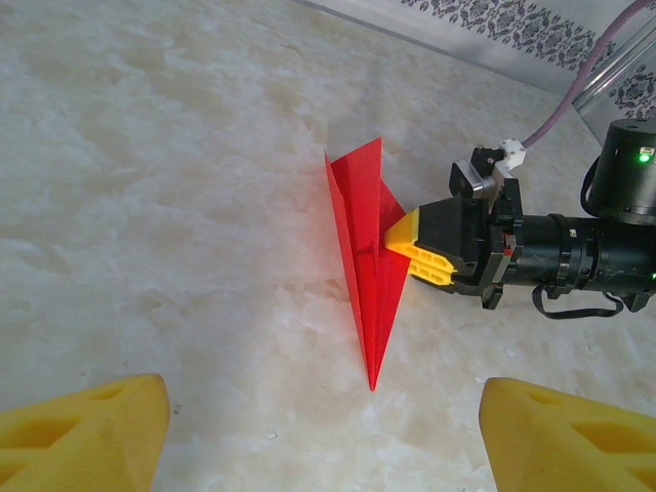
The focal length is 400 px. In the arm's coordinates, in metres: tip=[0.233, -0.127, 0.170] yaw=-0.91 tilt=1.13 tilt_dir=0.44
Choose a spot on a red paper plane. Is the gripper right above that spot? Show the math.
Red paper plane: pixel (365, 205)
Going straight down, the gripper lands at: (196, 474)
Offset right in the image ≈ 0.092 m
Offset up in the image ≈ 0.191 m
Image right, in the arm's axes = (cos(yaw), sin(yaw)) = (cos(-0.91), sin(-0.91)) = (0.614, -0.790)
Image up, in the arm's axes = (-sin(yaw), cos(yaw)) = (0.790, 0.614)
Move = offset right × image right + offset up × image up = 0.092 × (0.614, -0.790) + 0.191 × (0.790, 0.614) = (0.207, 0.045) m
New position = tip + move = (0.233, -0.127) + (0.207, 0.045) = (0.440, -0.082) m
Length of the move = √(0.207² + 0.045²) = 0.212 m
Lined up (within 0.02 m)? 0.212 ≥ 0.02, so no
